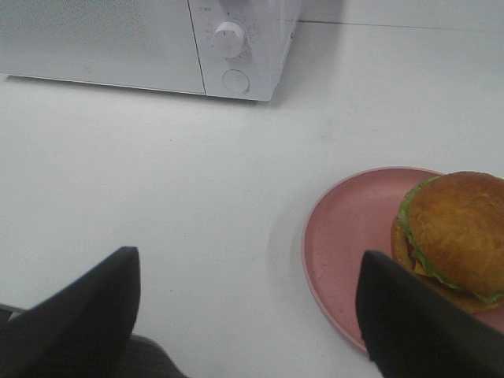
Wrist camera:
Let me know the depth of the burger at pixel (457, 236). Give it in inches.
11.0
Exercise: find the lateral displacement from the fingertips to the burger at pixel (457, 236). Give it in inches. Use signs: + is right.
5.8
